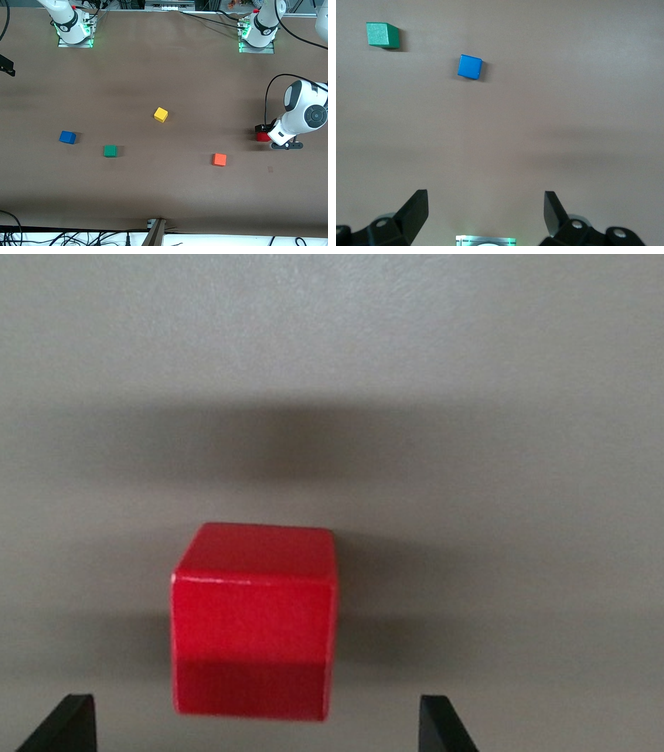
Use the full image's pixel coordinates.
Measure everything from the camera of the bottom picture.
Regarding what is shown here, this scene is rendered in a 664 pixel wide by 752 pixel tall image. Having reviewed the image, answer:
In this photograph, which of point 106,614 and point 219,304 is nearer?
point 219,304

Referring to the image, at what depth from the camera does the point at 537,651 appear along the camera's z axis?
0.225 meters

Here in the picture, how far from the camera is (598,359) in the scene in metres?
0.194

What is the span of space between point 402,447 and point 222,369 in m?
0.069

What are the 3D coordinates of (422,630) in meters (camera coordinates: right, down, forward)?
(0.036, 0.051, 0.220)

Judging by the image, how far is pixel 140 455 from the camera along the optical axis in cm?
19.4

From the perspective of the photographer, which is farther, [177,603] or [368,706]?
[368,706]

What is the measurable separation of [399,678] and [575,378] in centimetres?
13.2

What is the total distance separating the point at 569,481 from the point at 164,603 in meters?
0.159

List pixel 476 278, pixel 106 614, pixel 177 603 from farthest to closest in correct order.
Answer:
1. pixel 106 614
2. pixel 476 278
3. pixel 177 603

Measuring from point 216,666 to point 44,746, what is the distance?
0.058m

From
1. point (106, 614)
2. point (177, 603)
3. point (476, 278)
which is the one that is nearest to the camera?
point (177, 603)

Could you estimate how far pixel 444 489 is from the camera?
0.204 m

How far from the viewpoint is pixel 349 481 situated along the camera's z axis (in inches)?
7.94

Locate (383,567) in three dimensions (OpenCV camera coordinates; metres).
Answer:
(0.019, 0.025, 0.212)

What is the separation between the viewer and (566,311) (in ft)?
0.619

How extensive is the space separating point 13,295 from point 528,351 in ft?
0.579

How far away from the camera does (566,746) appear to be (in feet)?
0.782

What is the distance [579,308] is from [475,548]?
0.297 feet

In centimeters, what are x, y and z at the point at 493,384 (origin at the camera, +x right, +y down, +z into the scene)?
(5.6, -4.1, 19.4)

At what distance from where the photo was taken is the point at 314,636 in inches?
6.60

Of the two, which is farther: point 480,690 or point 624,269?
point 480,690

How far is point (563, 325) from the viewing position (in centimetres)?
19.0
